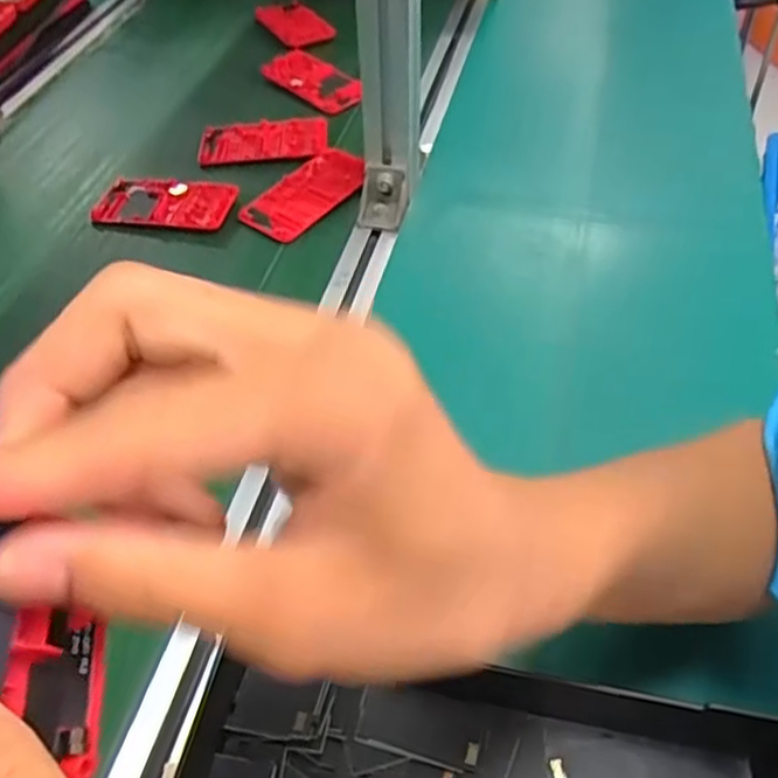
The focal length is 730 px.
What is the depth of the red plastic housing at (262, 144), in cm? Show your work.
Endpoints: (199, 146), (328, 136)
Actual size ≈ 12.5 cm
Size in pixels = √((328 − 199)² + (146 − 136)²) = 129 px
Depth = focal length × actual size ÷ size in pixels = 730 × 12.5 ÷ 129 = 70.7 cm
